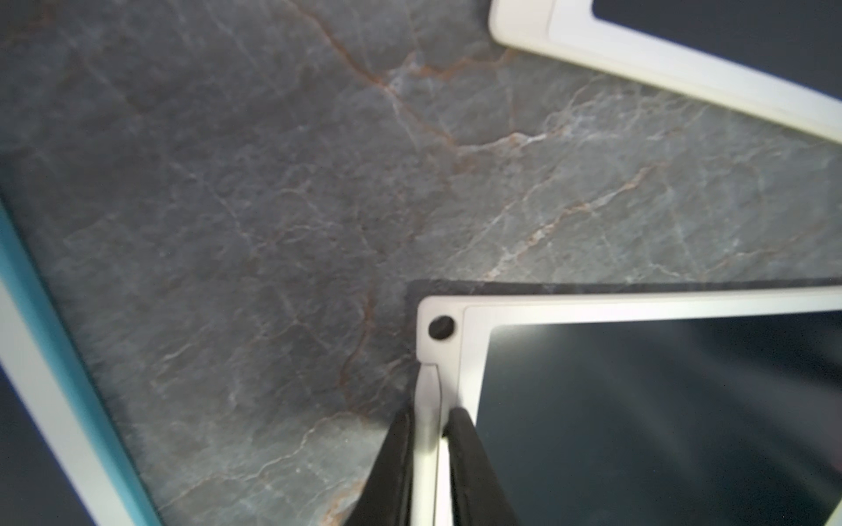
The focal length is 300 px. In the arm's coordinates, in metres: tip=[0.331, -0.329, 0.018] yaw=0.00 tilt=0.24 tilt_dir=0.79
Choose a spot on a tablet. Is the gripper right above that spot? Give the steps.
Tablet: at (750, 55)
Spot straight below the gripper: (422, 425)
Error right in the picture: about 0.084 m
Error up in the picture: about 0.100 m
Picture right, in the arm's axes = (cos(yaw), sin(yaw)) = (cos(0.00), sin(0.00)) = (1.000, 0.000)
Picture up, in the arm's axes = (-sin(yaw), cos(yaw)) = (0.000, 1.000)
Move = error right * picture right + error up * picture up = 0.084 * (1.000, 0.000) + 0.100 * (0.000, 1.000) = (0.084, 0.100) m
Target = tip + move = (0.331, -0.329) + (0.084, 0.100) = (0.415, -0.229) m
Length of the move = sqrt(0.084^2 + 0.100^2) = 0.131 m
Lined up (within 0.02 m)? 0.131 >= 0.02, so no
